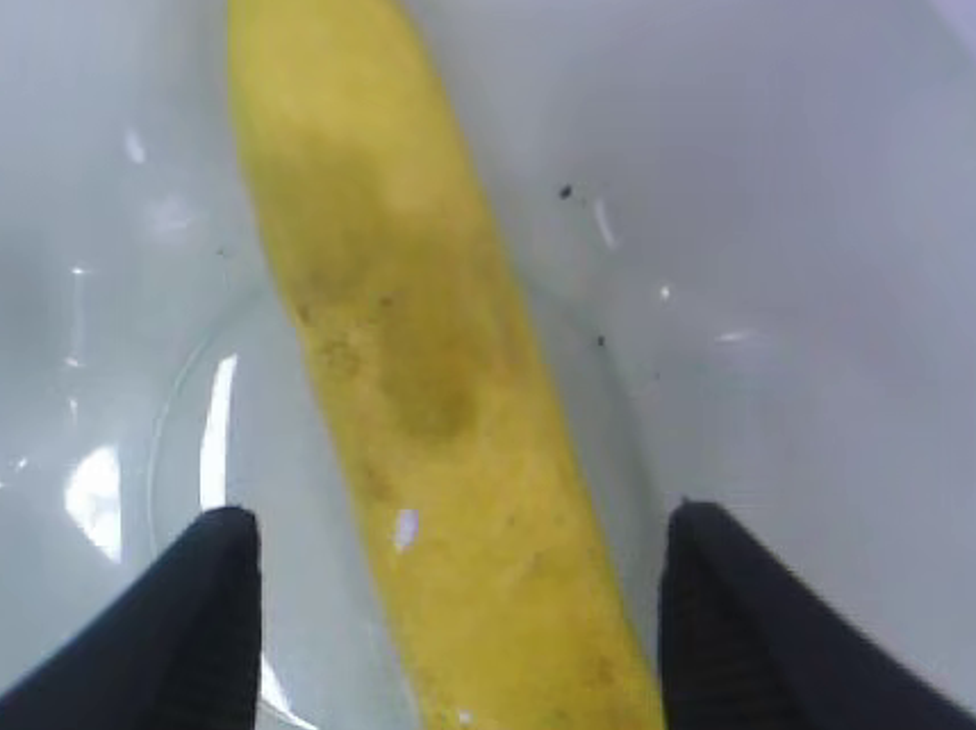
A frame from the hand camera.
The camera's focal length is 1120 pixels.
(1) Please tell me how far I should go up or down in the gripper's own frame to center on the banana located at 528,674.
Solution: 1.4 in down
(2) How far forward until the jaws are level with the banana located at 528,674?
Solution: 1.2 in
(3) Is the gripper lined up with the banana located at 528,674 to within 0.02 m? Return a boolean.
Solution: False
